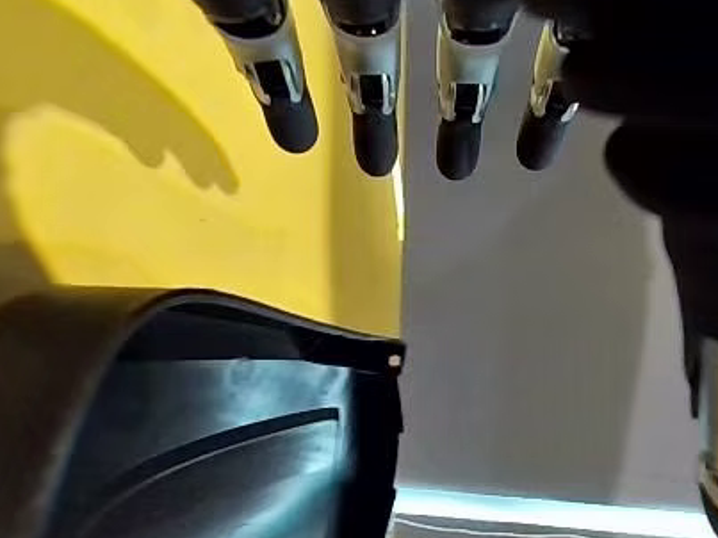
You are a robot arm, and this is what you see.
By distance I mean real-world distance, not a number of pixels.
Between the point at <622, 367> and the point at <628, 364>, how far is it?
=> It comes to 0.8 centimetres.
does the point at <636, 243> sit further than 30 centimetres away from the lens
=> yes
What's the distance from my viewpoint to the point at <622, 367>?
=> Close to 68.1 centimetres.
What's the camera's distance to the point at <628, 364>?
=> 68.0 centimetres or so.
